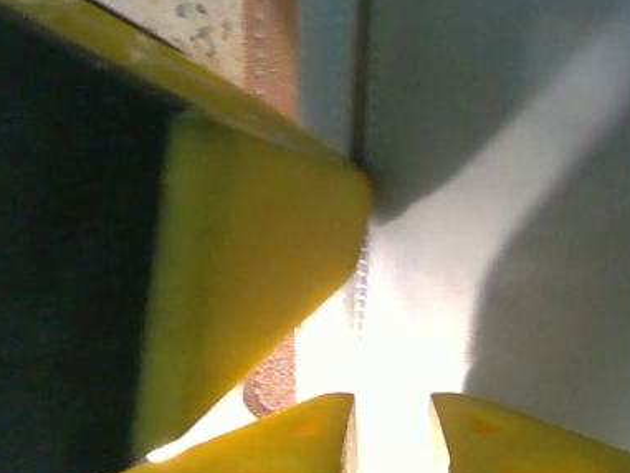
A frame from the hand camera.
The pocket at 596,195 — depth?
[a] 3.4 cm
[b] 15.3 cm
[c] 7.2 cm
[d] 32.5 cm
c

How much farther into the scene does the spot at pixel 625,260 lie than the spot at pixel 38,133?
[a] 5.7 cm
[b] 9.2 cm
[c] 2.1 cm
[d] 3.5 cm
c

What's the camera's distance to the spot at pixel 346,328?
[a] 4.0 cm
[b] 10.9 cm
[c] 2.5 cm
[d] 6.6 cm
b

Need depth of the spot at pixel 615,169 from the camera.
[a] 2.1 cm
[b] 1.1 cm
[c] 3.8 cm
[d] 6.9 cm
d

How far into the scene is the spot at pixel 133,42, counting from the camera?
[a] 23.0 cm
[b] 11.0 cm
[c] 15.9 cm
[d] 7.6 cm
d

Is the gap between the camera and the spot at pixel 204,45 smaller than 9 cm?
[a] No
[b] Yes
a

